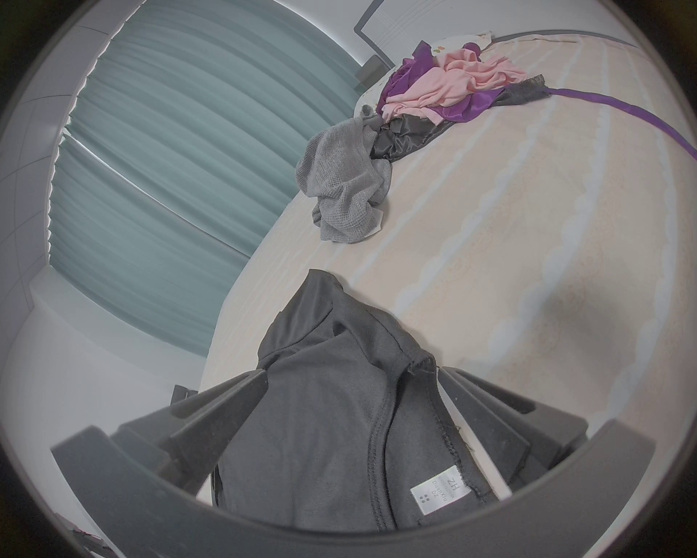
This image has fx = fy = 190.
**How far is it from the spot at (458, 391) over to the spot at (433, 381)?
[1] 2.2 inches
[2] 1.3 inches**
2

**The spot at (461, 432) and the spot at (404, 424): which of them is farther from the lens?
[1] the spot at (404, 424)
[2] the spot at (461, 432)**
1

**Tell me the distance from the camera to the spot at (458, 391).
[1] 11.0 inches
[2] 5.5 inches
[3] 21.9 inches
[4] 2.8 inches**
4

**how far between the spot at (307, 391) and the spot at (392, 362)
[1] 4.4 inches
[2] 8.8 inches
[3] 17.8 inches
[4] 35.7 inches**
1

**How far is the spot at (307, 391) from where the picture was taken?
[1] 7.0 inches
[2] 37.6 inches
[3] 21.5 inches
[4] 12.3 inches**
1

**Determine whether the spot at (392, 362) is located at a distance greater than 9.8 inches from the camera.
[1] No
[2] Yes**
1

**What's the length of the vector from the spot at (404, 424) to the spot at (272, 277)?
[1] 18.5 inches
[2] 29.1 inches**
1

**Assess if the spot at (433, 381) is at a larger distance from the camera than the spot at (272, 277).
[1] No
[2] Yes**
1

